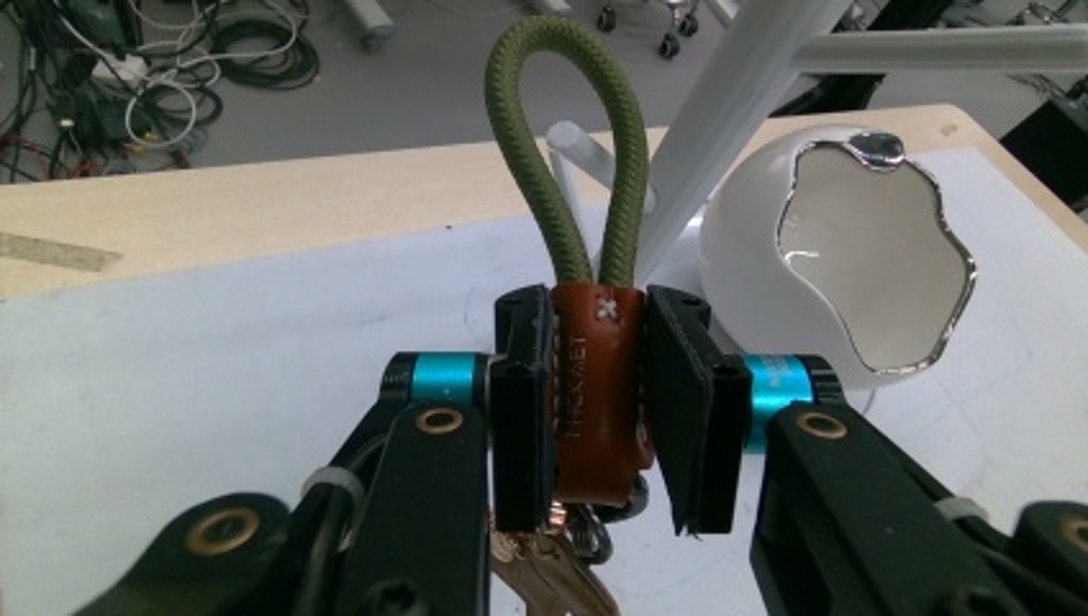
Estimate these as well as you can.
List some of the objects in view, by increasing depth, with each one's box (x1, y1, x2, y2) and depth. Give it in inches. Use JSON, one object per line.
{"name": "white metal stand", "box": [636, 0, 1088, 285], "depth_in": 4.6}
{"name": "white ceramic vase", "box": [701, 126, 975, 390], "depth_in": 12.5}
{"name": "black cable", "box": [139, 85, 223, 128], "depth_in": 41.9}
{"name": "black cable", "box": [210, 21, 321, 90], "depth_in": 49.5}
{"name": "black caster wheel", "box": [659, 33, 680, 59], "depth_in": 71.2}

